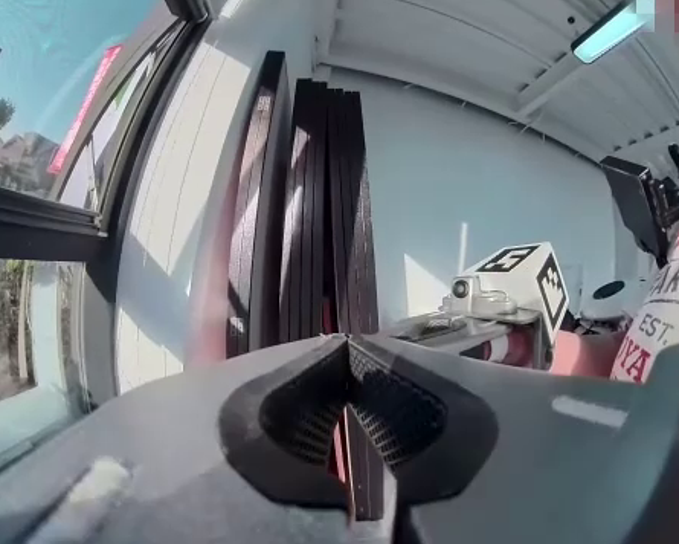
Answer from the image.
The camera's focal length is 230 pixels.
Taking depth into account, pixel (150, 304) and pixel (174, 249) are 169 mm apart.
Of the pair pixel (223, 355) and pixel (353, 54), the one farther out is pixel (353, 54).
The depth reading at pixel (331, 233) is 718 mm.
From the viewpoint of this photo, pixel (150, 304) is 526 mm away.
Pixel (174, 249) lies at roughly 525 mm from the camera.
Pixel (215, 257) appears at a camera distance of 586 mm.
